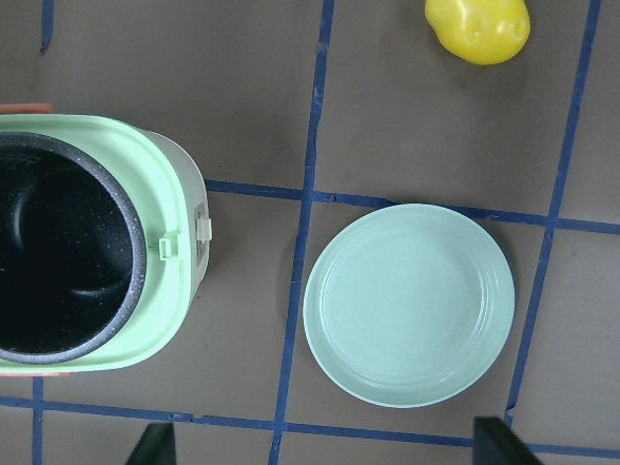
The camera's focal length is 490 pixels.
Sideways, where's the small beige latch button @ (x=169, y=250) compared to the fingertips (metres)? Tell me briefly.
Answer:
0.080 m to the left, approximately.
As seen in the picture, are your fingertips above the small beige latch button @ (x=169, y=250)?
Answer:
No.
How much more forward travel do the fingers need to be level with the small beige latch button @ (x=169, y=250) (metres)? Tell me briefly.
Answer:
About 0.131 m, forward only.
